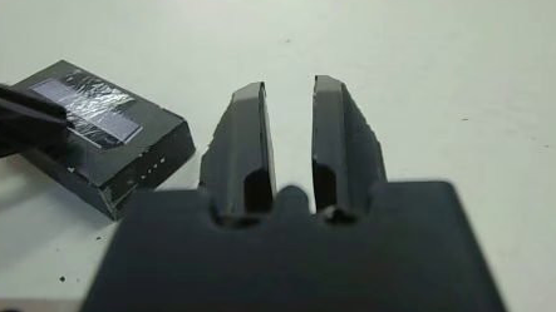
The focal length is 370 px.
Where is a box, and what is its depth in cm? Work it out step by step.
Position in the image: (127, 144)
Edges: (61, 183), (124, 89)
Size in pixels = √((124 − 61)² + (183 − 89)²) = 113 px
Physical size ≈ 6.0 cm
Distance from the camera = focal length × physical size / size in pixels = 370 × 6.0 / 113 = 19.6 cm
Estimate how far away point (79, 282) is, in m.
0.154
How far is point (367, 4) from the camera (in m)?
0.377
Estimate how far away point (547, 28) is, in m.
0.338
